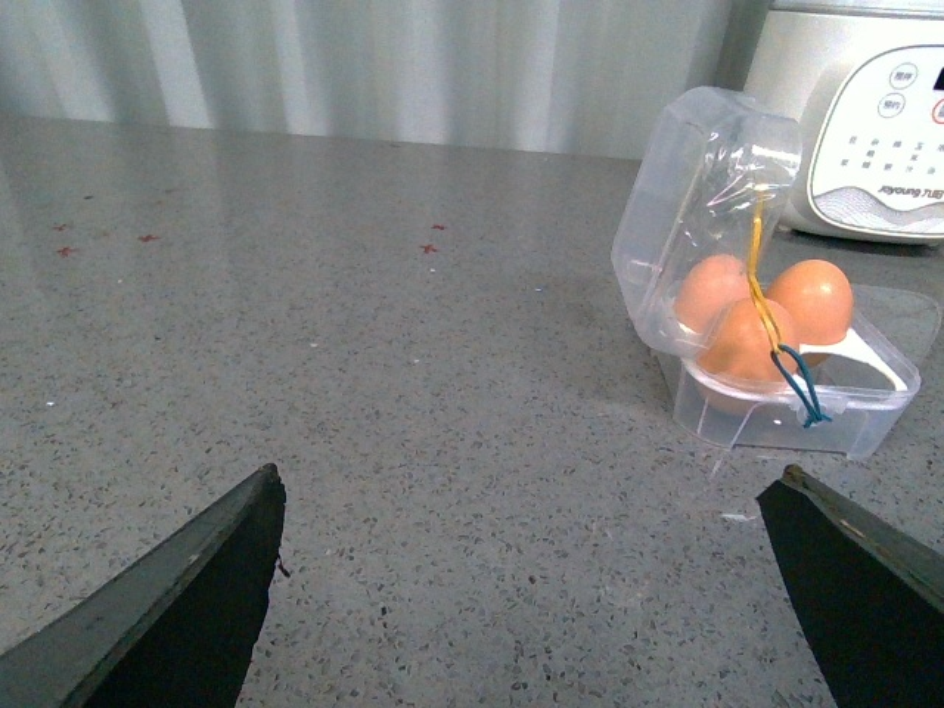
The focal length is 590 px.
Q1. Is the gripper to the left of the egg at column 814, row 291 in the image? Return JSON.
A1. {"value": true}

